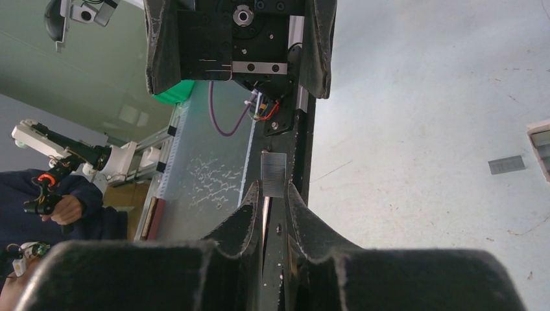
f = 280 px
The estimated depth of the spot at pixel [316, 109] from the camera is 0.489 m.
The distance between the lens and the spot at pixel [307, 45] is 0.191 m.
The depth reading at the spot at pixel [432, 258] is 0.033 m.
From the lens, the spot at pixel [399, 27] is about 0.429 m away.
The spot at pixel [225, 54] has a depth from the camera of 0.215 m.
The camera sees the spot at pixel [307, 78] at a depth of 0.190 m.
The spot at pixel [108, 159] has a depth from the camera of 0.988 m.
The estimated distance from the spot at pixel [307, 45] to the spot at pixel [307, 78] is 0.023 m.
